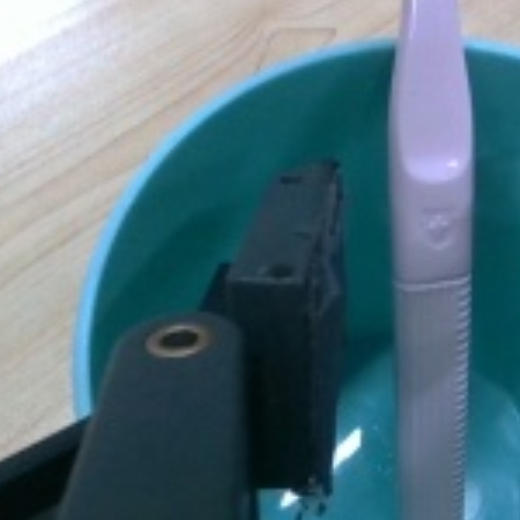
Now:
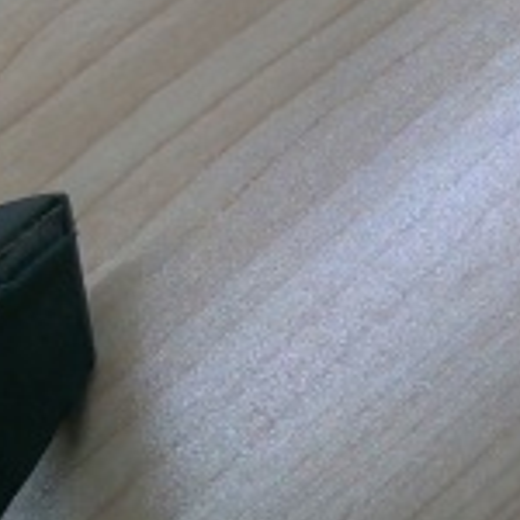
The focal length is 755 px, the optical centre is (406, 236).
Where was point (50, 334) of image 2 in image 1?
on the gripper
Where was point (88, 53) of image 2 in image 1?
out of view
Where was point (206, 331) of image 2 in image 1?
out of view
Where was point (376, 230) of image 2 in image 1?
out of view
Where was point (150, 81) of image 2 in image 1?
out of view
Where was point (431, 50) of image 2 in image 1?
out of view
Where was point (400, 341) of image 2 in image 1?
out of view
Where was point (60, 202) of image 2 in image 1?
on the gripper
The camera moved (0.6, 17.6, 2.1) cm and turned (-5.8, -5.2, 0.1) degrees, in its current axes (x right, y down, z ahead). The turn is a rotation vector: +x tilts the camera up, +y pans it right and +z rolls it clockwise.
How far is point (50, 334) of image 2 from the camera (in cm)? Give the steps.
Same point in image 1: it moves with the camera, so can't triangulate
Depth by eye: about 7.7 cm
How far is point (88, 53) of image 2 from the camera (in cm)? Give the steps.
Same point in image 1: out of view, so can't triangulate
Depth by eye: about 11.4 cm
